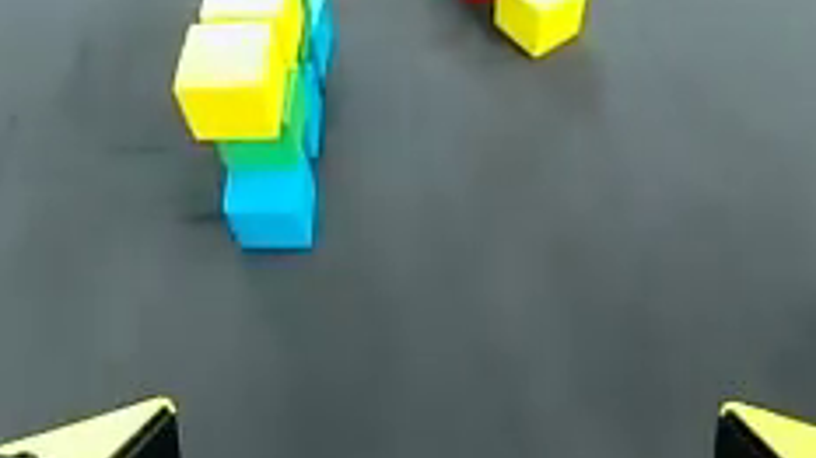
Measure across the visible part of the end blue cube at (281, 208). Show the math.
Physical span ≈ 3.4 cm
Edge pixels: (225, 208), (313, 208)
Apparent span = 313 − 225 = 88 px
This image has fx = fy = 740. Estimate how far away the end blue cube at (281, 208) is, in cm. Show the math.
Depth = focal length × physical span ÷ apparent span = 740 × 3.4 ÷ 88 = 28.6 cm
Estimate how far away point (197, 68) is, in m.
0.24
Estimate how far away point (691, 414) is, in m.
0.26
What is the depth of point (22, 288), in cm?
28.4
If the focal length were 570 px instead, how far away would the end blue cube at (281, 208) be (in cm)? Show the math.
Depth = focal length × physical span ÷ apparent span = 570 × 3.4 ÷ 88 = 22.0 cm
